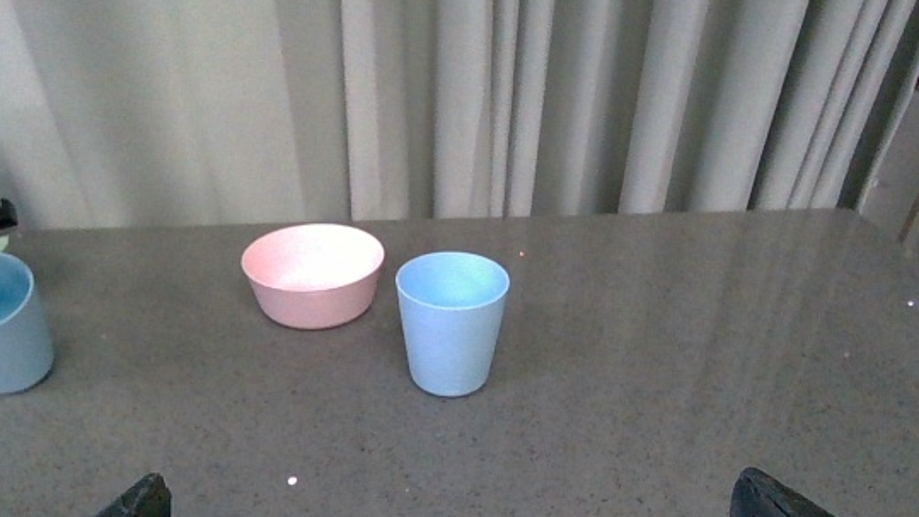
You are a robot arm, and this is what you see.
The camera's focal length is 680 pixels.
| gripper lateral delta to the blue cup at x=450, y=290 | right 3.4 centimeters |
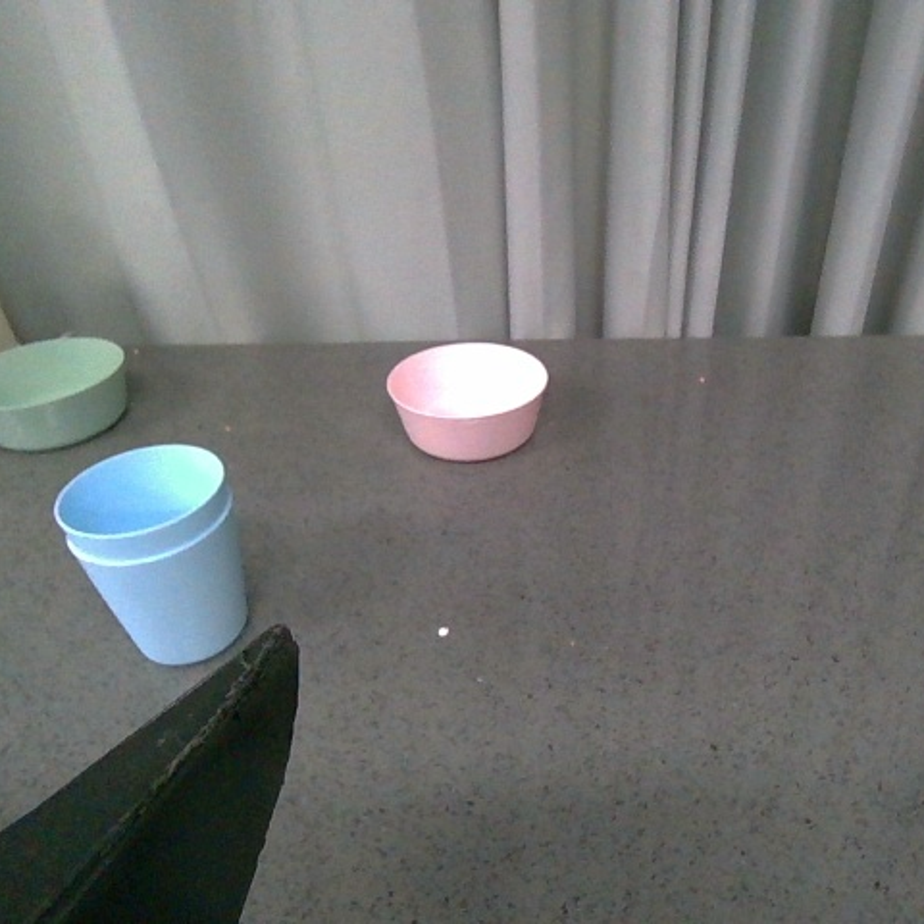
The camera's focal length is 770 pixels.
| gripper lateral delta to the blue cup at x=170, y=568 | left 18.9 centimeters |
